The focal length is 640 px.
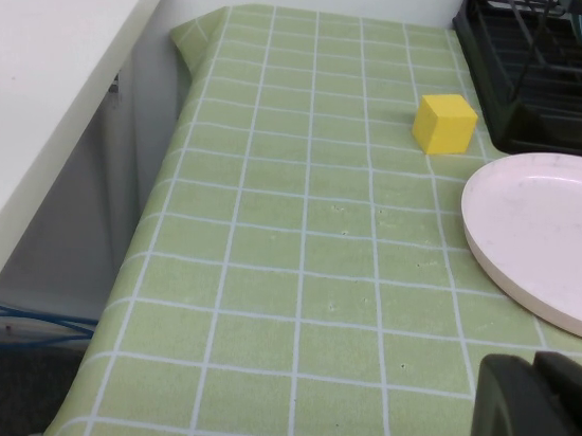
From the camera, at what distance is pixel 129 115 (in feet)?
2.901

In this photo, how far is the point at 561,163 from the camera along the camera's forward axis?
0.519 metres

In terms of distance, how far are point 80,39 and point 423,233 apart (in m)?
0.342

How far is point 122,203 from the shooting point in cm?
98.0

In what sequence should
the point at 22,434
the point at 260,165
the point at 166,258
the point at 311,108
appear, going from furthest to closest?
the point at 22,434, the point at 311,108, the point at 260,165, the point at 166,258

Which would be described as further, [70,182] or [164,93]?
[70,182]

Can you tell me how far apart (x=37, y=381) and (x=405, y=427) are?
1239 millimetres

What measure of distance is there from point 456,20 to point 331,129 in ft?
1.034

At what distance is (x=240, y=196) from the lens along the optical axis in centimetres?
47.7

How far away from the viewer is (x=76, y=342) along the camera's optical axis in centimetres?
140.1

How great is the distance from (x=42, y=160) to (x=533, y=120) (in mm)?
387

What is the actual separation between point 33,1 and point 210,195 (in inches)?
11.81

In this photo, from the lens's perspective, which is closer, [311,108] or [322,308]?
[322,308]

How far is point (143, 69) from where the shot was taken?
0.885 metres

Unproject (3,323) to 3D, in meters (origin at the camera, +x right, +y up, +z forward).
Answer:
(-0.618, -0.227, 1.367)

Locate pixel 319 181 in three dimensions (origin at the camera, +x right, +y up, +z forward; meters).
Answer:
(0.022, 0.029, 0.502)

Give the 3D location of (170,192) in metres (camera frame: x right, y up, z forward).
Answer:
(-0.089, 0.019, 0.474)

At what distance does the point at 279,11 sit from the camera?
30.88 inches

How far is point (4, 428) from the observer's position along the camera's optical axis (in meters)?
1.287

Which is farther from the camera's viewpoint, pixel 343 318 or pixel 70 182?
pixel 70 182

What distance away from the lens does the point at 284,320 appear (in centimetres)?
38.1

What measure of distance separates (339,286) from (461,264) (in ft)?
0.296

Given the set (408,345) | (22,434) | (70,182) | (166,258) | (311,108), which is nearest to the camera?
(408,345)
